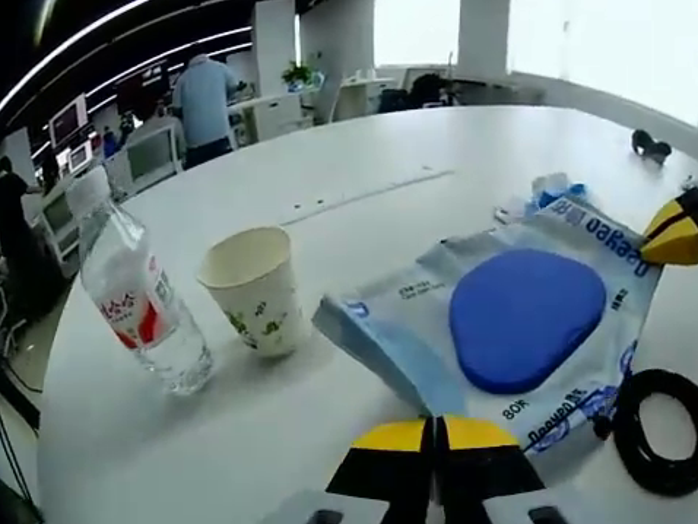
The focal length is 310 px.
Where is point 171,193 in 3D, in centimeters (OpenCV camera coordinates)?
(-44.6, -17.1, 65.9)

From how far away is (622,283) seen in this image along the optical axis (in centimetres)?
13.7

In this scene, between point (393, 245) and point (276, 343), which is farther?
point (393, 245)

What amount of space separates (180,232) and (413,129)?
0.618m

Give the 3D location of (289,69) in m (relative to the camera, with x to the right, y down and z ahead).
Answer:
(-0.823, -2.226, 3.081)

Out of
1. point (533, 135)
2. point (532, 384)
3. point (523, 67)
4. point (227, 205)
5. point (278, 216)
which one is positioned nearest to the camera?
point (532, 384)

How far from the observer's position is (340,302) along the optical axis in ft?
0.470

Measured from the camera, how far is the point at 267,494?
14.6cm

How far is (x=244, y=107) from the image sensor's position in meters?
2.679

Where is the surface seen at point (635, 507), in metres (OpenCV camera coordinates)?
(0.159, 0.149, 0.076)

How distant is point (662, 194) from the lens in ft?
1.285

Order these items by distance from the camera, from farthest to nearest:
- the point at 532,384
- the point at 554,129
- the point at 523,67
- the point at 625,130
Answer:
the point at 523,67
the point at 625,130
the point at 554,129
the point at 532,384

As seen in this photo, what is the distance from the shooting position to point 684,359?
0.136 metres

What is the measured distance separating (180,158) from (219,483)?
2582 mm

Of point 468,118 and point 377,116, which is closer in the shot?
point 468,118

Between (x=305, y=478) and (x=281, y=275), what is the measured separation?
12.7 centimetres

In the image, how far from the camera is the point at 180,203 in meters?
0.578

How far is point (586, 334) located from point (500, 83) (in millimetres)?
2598

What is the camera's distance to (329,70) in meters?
4.963

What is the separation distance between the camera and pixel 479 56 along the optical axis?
7.576ft

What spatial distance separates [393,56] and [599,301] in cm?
438.7

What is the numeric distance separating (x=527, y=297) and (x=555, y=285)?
22 millimetres

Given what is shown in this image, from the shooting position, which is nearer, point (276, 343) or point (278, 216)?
point (276, 343)
